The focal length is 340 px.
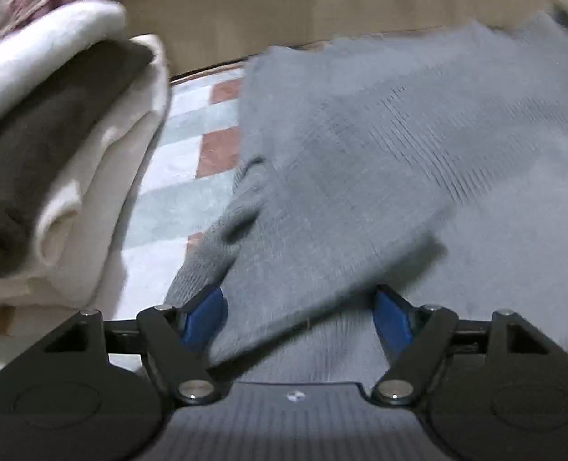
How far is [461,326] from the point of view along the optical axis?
0.09m

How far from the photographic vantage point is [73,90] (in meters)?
0.19

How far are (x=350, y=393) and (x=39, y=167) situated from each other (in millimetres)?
183

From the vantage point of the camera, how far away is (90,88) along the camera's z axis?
21.4 centimetres

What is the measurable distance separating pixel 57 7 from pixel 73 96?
0.33 metres

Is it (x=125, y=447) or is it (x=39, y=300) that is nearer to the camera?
(x=125, y=447)

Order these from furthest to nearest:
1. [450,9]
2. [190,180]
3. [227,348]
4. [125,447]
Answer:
[450,9]
[190,180]
[227,348]
[125,447]

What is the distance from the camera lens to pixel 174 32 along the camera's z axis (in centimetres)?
41.9

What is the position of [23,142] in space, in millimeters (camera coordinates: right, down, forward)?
(-140, -45, 138)

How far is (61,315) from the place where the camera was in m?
0.19

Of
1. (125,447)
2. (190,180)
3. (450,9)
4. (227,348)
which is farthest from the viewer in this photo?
(450,9)

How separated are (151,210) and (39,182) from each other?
111 millimetres

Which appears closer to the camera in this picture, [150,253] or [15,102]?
[15,102]

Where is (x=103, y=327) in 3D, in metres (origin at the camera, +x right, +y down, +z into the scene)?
(-0.051, 0.028, 0.085)

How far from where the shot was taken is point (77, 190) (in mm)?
176

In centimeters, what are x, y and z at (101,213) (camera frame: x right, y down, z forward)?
(-13.1, -1.1, 21.9)

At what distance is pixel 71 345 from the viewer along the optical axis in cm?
7.8

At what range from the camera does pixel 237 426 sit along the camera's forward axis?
5.3 cm

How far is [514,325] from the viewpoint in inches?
3.09

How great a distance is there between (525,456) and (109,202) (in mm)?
266

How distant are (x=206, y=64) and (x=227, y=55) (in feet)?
0.12

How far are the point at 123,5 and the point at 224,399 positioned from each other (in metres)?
0.52
